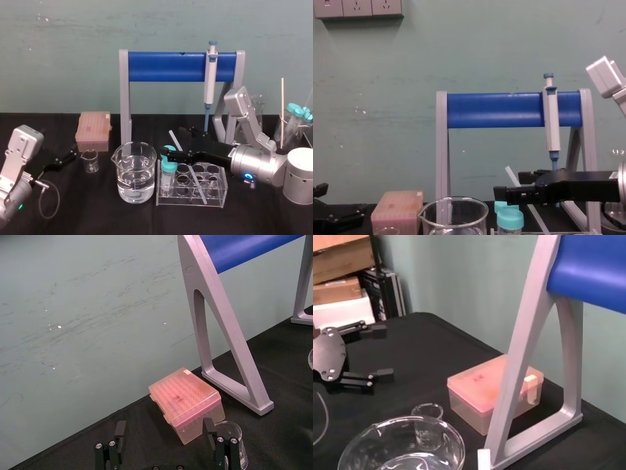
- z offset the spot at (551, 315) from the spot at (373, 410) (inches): 15.0
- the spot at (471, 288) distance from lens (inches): 45.3
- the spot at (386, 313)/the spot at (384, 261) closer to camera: spot at (386, 313)
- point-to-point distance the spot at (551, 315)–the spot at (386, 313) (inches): 27.3
